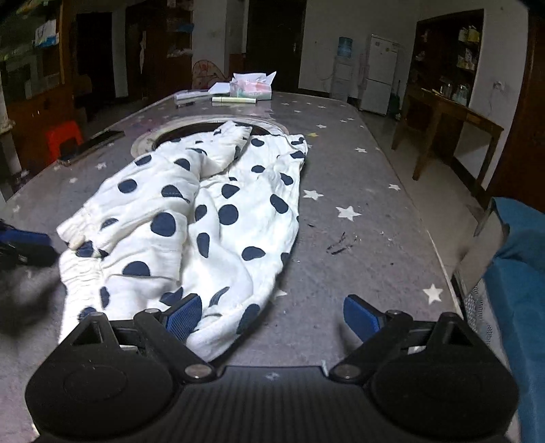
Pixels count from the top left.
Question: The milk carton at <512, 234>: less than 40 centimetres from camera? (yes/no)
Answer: Not in this picture

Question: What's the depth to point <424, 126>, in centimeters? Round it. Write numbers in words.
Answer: Three hundred thirty centimetres

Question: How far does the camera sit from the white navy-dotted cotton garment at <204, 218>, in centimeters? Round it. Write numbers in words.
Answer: Twenty-two centimetres

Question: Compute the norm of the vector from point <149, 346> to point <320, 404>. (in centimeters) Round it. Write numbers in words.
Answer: Five centimetres

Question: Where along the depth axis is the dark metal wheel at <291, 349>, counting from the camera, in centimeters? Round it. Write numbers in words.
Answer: Can't see any dark metal wheel

